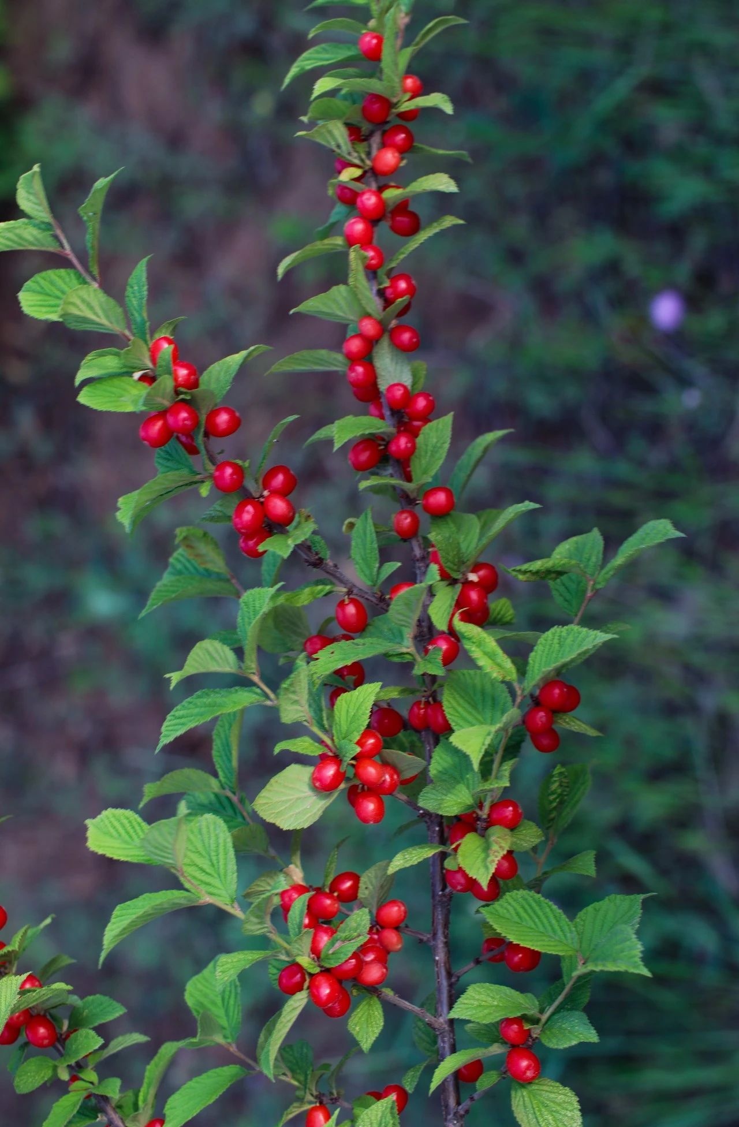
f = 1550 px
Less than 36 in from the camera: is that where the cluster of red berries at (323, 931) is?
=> Yes
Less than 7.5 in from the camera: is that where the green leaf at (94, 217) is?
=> No
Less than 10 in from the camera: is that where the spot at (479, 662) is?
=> No
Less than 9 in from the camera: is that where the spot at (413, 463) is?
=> No
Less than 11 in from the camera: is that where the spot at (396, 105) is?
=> No
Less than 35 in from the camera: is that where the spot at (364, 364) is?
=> Yes
